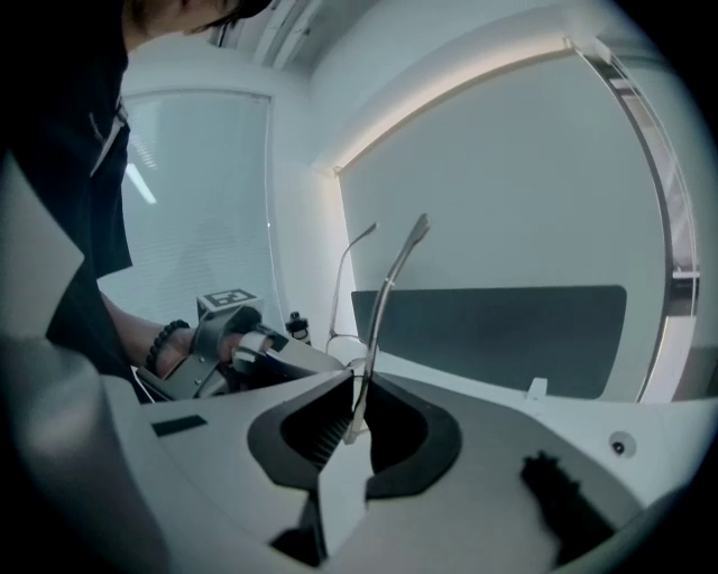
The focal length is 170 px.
Q1. what depth is the surface at (443, 249) at
Report lengths in cm. Don't use digits.
A1. fifty-three centimetres

Q2. Tell me if the surface at (426, 181) is nearer to the camera than 30 centimetres. (yes/no)
A2. no

Q3. What's the length of the vector from the surface at (351, 322) to the surface at (443, 249) (cm)? Don't use digits.
A3. sixty-one centimetres

Q4. Work out how far the surface at (351, 322) is from the camera's viewpoint. Report lengths in cm. Don't use digits.
A4. ninety-three centimetres

Q5. How far from the camera would you say the surface at (442, 153) is (cm)? Don't use digits.
A5. forty-five centimetres

Q6. Depth estimate for the surface at (318, 295), please. Report lengths in cm. Don't use digits.
A6. eighty-three centimetres

Q7. how about the surface at (392, 163), is it farther than 100 centimetres from the camera
(yes/no)
A7. no

